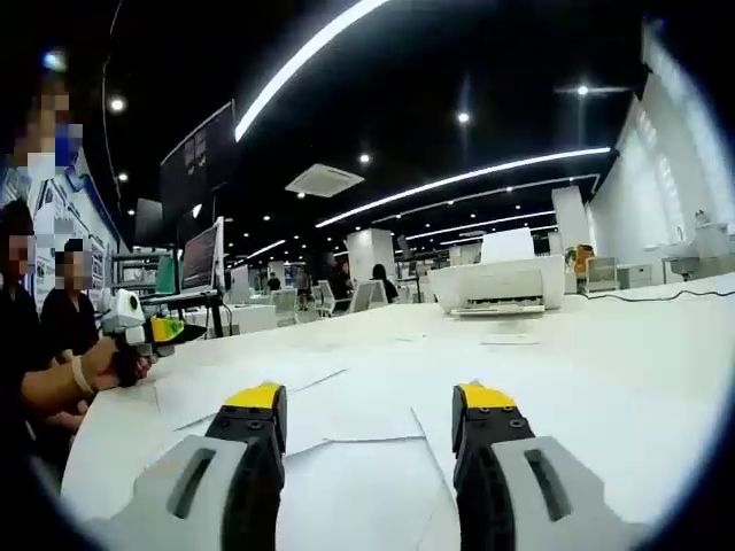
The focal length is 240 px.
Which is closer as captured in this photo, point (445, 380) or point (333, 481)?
point (333, 481)

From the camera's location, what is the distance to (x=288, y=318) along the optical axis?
2921mm

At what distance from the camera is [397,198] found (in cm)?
448.7

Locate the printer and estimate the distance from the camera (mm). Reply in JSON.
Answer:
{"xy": [501, 284], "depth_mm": 624}

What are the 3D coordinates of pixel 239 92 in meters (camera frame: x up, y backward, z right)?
(1.982, -1.715, -1.355)

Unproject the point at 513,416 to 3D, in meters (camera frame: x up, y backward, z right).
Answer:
(-0.048, -0.064, 0.052)

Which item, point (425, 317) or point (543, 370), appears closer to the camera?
point (543, 370)

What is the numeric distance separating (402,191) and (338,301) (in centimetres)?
236.4

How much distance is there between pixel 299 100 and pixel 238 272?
2.858m

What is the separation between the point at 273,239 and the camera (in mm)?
5122

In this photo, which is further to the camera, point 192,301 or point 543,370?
point 192,301

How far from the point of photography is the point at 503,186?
4272 mm

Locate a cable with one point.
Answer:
[650,300]

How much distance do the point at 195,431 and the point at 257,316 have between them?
79.47 inches

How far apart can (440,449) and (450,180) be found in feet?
14.084

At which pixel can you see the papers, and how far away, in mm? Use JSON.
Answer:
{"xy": [345, 408], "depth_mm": 217}

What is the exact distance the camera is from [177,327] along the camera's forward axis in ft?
0.717

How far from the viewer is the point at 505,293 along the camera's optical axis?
0.628 meters

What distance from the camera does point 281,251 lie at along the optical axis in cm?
514.6

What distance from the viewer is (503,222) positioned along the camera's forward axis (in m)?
4.962
